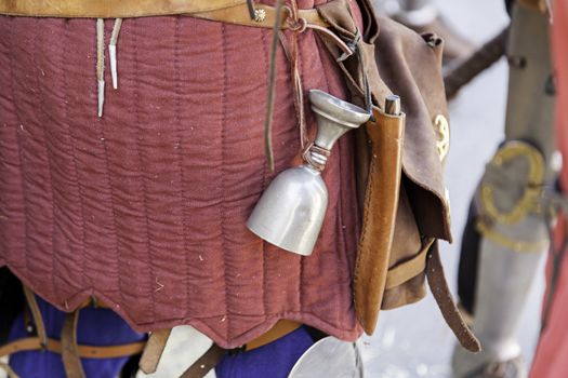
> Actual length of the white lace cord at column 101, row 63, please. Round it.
0.1 m
